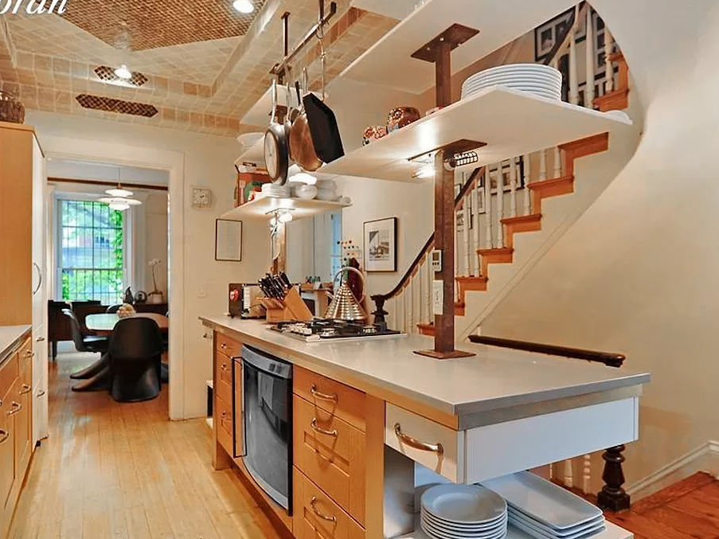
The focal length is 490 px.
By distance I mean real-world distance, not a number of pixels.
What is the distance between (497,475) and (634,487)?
9.31ft

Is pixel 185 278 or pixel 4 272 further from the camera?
pixel 185 278

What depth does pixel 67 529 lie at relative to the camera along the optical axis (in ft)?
8.11

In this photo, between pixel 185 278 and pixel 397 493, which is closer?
pixel 397 493

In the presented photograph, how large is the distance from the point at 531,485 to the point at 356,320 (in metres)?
1.27

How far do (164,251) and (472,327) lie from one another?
7.10 m

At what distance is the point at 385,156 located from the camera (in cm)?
193

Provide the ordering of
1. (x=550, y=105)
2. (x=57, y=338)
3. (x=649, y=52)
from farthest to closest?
1. (x=57, y=338)
2. (x=649, y=52)
3. (x=550, y=105)

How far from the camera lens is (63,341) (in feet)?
25.9

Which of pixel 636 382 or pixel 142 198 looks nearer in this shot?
pixel 636 382

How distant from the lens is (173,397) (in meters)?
4.42

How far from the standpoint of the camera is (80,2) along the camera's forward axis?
9.33 ft

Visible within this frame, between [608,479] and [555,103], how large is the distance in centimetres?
199

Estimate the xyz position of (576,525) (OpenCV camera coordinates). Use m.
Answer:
(0.60, 0.71, 1.33)

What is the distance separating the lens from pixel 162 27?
3.11m

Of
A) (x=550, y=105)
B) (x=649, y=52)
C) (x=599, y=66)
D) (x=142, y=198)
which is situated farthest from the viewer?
(x=142, y=198)

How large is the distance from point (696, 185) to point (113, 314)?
7.32m

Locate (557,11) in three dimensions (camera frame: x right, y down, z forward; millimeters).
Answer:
(630, -817, 1549)

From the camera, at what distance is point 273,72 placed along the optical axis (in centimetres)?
284

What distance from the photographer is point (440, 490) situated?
4.98ft

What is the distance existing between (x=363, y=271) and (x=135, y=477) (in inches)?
117

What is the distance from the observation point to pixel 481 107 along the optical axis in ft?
4.49

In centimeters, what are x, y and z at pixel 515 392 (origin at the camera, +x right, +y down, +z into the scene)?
(38, 30, 119)
